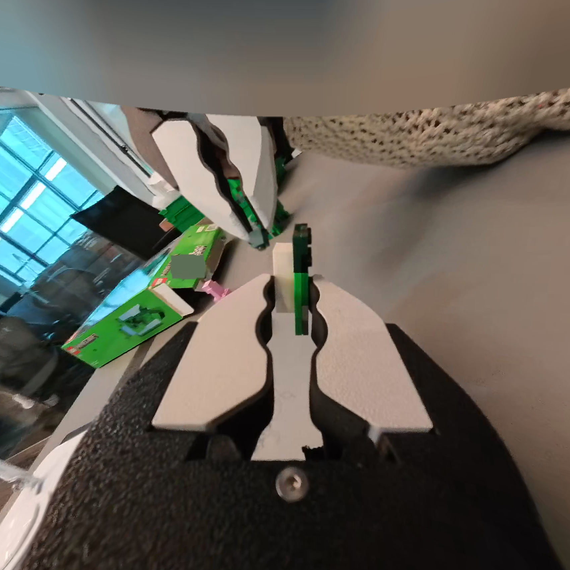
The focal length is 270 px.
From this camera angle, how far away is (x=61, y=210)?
453.0 cm

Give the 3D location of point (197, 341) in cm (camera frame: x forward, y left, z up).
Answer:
(8.7, 2.8, -1.8)

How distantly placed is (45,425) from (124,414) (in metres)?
3.695

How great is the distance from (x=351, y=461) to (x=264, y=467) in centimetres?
1.8

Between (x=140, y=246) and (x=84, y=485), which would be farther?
(x=140, y=246)

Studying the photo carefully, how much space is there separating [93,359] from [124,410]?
0.579m

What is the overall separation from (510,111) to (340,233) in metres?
0.176

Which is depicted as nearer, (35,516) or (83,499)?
(83,499)

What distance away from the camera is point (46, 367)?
7.658 feet

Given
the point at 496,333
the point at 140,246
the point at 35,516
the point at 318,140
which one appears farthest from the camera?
the point at 140,246

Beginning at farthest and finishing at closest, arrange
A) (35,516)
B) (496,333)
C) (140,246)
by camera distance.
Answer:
(140,246) → (35,516) → (496,333)

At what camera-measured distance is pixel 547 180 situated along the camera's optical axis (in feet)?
0.653

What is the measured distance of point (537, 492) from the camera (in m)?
0.097

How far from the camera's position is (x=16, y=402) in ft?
8.970

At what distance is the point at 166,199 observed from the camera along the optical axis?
0.686m

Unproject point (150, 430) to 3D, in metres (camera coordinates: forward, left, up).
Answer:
(0.061, 0.031, -0.034)

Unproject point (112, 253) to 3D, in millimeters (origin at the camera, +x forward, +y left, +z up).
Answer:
(3855, 2424, 434)

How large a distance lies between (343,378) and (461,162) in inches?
10.38

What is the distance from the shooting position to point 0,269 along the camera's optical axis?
4823 millimetres

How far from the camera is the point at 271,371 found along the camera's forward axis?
7.5 centimetres

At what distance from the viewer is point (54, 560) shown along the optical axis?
0.138 feet

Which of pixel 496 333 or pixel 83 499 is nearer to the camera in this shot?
pixel 83 499

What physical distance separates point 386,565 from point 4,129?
18.966 feet
